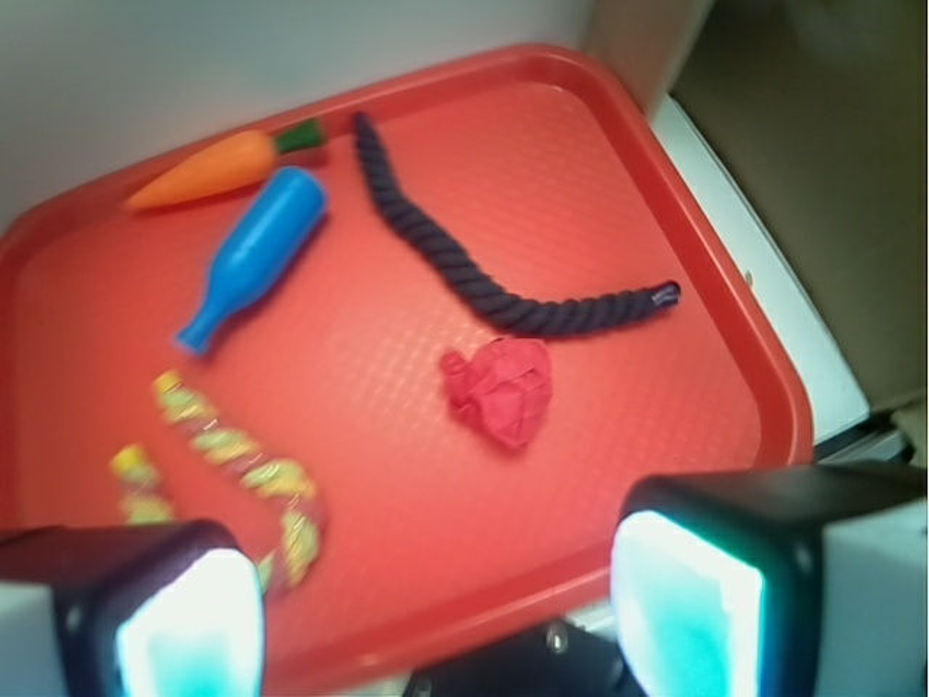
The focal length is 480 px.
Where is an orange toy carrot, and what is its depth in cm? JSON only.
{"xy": [243, 159], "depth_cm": 27.6}
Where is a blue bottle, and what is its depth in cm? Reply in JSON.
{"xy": [266, 240], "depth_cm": 25.1}
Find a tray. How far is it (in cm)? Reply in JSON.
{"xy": [462, 540], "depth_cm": 22.5}
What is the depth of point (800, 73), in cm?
21.4
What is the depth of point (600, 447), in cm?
23.7
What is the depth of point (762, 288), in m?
0.265
